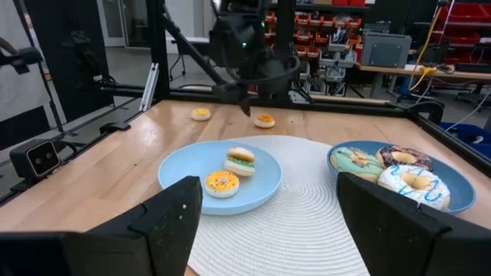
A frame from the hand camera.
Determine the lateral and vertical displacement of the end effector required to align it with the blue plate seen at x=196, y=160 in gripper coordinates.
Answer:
left by 9.5 centimetres; down by 12.6 centimetres
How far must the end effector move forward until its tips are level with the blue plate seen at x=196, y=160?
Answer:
28.7 centimetres
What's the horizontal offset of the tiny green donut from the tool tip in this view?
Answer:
right by 14.8 centimetres
